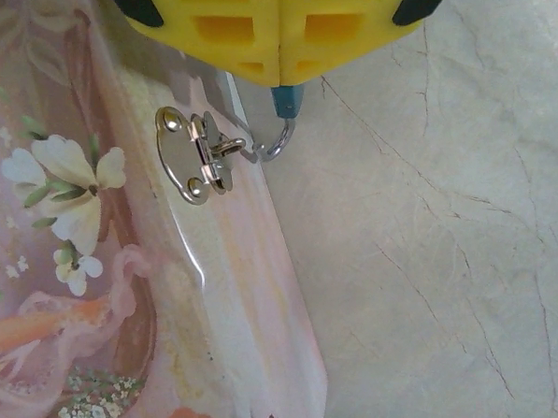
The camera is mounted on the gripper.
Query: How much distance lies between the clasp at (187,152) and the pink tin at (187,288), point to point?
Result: 0.032 metres
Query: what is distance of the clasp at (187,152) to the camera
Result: 0.090 metres
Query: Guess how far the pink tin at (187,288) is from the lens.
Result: 0.080 metres
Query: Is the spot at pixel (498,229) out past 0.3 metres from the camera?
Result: no
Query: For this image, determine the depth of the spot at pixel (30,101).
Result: 0.079 metres
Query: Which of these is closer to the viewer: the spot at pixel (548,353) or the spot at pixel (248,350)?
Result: the spot at pixel (248,350)
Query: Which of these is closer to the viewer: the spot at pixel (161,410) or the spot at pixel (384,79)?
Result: the spot at pixel (161,410)
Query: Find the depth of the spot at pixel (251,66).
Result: 0.081 metres
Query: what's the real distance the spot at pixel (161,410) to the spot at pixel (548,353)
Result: 0.151 metres
